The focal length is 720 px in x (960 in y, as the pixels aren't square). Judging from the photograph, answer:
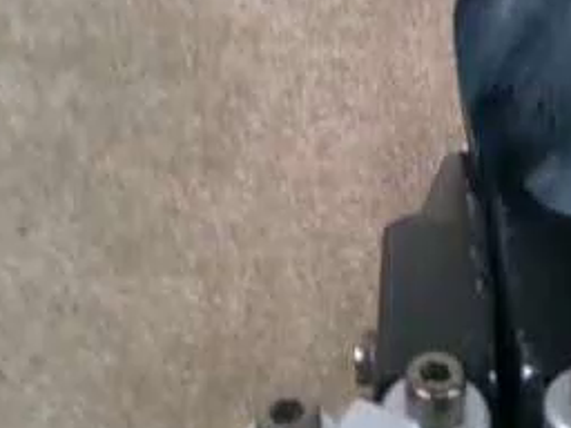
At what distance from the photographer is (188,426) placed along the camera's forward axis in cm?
32.1

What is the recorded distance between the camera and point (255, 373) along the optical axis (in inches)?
13.26

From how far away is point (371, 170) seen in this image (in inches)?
15.92

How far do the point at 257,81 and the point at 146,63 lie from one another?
6.1cm

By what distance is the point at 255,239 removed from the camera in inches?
14.64

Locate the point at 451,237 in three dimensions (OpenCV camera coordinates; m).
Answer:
(0.027, 0.003, 0.116)

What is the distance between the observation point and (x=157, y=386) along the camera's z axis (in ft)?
1.08

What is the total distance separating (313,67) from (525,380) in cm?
35.4

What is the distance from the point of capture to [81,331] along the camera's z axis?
338 millimetres

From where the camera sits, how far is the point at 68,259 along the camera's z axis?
13.93 inches

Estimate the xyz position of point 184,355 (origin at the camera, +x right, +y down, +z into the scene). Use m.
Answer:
(-0.043, 0.048, 0.337)

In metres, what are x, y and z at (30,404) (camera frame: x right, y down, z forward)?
(-0.102, 0.059, 0.319)

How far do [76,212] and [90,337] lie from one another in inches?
2.06

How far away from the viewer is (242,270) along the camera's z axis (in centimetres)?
36.2

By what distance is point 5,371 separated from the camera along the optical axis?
0.33 metres

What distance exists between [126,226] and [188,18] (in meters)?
0.12

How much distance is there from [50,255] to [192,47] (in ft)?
0.41

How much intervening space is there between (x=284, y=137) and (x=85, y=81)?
0.349 feet
